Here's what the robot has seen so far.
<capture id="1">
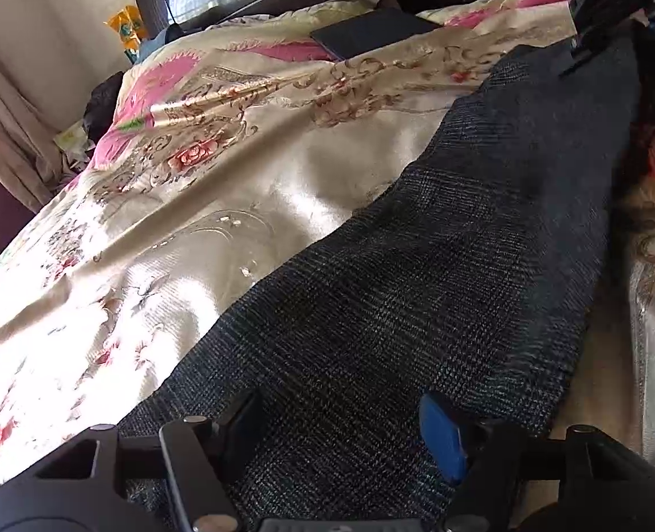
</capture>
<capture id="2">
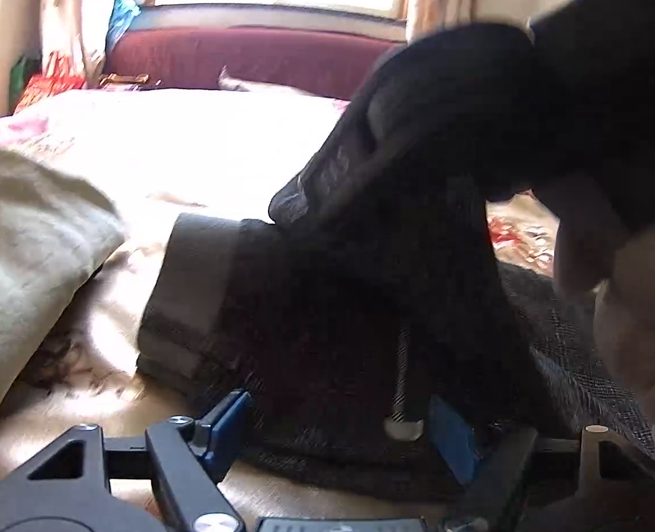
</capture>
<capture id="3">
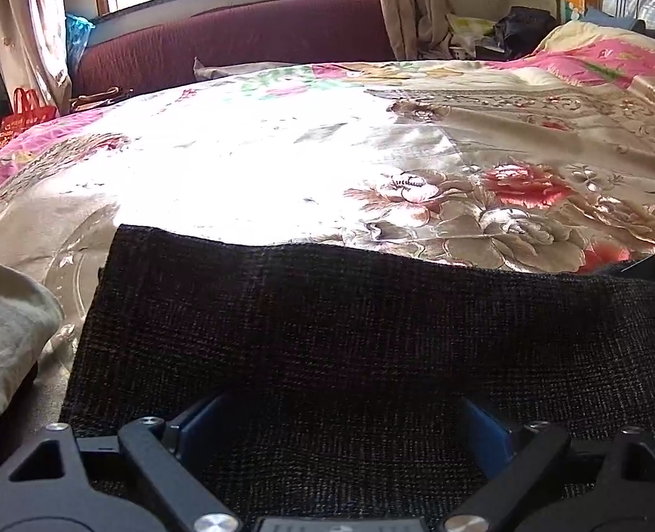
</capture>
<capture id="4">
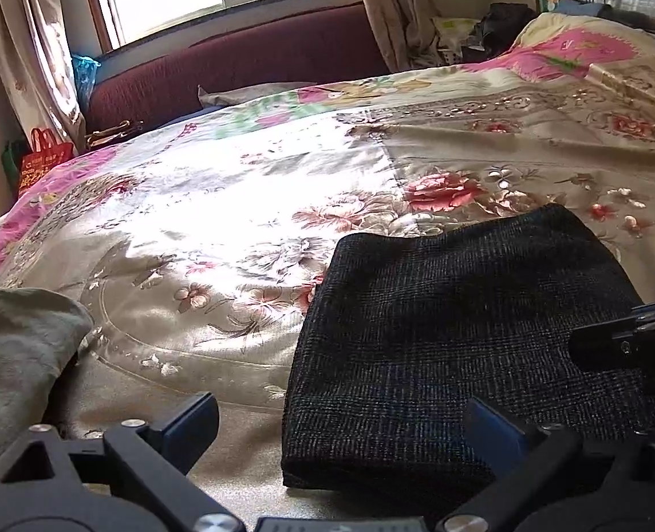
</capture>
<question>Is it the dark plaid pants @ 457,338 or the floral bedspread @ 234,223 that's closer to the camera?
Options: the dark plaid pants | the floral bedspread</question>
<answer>the dark plaid pants</answer>
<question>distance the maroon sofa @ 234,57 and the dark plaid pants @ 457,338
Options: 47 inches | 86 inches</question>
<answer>86 inches</answer>
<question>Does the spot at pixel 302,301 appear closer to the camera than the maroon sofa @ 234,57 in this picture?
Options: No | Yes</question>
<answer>Yes</answer>
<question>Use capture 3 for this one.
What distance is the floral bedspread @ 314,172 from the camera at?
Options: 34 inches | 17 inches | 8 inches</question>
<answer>17 inches</answer>
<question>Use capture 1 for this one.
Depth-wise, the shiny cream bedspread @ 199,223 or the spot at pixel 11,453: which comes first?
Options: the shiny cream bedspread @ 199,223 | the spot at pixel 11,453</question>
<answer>the spot at pixel 11,453</answer>
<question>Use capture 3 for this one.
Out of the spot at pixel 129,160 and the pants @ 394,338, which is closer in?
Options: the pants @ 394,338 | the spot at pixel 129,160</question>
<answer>the pants @ 394,338</answer>
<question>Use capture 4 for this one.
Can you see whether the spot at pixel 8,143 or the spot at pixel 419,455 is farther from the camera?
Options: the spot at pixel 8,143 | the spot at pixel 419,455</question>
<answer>the spot at pixel 8,143</answer>
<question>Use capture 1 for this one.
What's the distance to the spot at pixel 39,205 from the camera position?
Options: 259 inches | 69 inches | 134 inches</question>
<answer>69 inches</answer>
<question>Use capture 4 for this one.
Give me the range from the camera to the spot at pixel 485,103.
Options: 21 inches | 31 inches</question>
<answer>31 inches</answer>
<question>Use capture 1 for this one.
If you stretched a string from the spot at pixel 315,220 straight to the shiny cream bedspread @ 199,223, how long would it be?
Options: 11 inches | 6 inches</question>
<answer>6 inches</answer>
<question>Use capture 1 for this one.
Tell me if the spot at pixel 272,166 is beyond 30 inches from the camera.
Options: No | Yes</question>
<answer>No</answer>
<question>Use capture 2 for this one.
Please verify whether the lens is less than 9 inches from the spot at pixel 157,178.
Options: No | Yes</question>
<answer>No</answer>
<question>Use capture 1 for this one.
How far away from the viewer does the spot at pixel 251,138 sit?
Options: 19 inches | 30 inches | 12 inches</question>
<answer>19 inches</answer>
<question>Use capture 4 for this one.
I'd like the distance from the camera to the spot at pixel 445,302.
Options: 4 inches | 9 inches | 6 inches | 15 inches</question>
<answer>9 inches</answer>
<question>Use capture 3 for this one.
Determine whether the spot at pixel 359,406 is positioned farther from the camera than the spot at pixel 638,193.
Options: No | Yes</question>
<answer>No</answer>
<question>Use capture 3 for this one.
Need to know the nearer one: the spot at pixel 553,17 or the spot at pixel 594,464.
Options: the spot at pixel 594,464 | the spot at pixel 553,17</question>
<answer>the spot at pixel 594,464</answer>
